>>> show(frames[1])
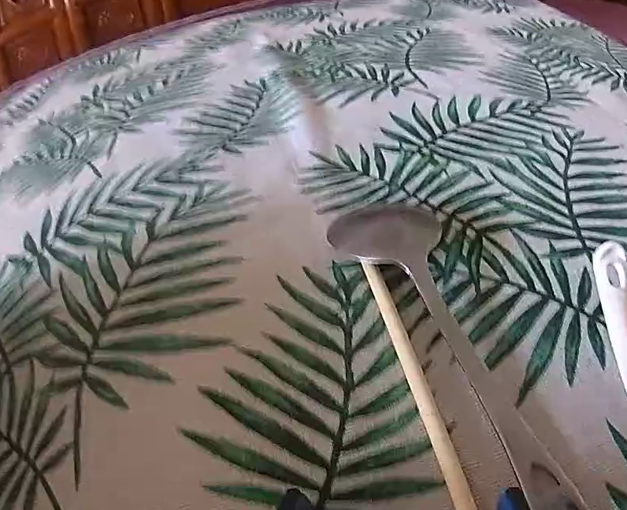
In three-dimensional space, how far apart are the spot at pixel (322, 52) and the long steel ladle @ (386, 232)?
23.8cm

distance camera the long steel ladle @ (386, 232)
19.1cm

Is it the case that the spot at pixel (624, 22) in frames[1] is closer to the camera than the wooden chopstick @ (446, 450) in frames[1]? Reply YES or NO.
NO

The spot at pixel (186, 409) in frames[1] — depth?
14.6cm

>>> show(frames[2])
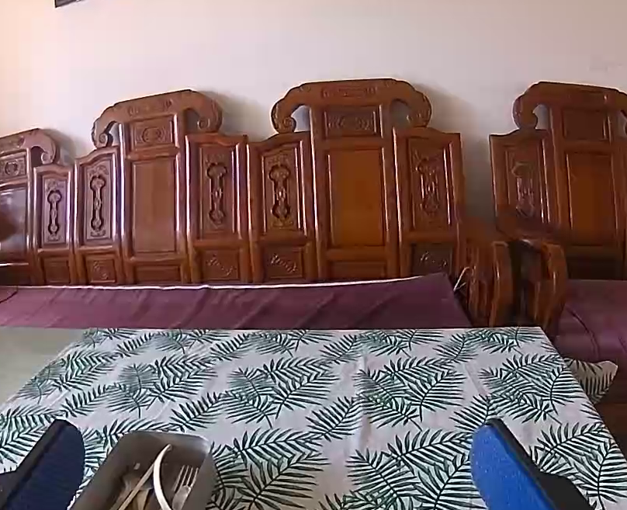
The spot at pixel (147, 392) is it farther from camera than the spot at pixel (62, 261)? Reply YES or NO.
NO

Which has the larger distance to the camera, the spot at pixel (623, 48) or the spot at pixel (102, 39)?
the spot at pixel (102, 39)

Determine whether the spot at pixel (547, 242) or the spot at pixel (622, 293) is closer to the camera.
the spot at pixel (547, 242)

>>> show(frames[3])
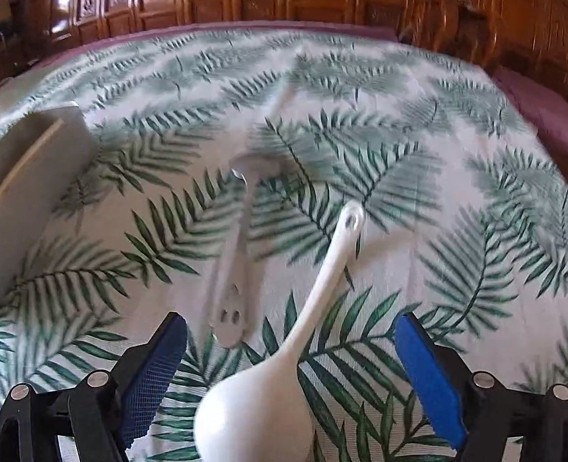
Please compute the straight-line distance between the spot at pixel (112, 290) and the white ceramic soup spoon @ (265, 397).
11.9cm

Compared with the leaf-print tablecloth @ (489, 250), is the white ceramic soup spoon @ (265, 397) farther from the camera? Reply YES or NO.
NO

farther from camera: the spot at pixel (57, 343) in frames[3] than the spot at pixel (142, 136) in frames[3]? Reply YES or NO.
NO

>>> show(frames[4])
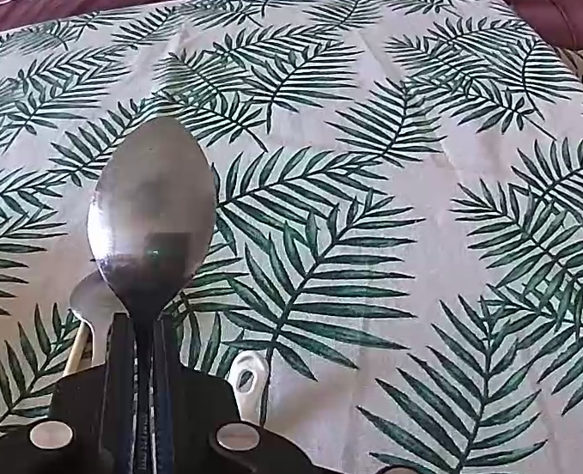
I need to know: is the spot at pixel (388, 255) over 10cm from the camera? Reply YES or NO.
YES

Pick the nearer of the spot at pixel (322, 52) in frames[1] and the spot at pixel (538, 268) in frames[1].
the spot at pixel (538, 268) in frames[1]

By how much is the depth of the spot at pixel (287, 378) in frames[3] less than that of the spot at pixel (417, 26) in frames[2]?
131.8cm

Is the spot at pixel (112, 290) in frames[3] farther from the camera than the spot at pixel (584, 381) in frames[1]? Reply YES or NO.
YES

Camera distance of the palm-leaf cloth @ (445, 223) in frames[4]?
28.3cm

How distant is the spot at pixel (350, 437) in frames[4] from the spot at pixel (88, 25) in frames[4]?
51.7cm

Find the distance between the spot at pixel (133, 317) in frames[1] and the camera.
17.9cm

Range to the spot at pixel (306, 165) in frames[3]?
23.8cm

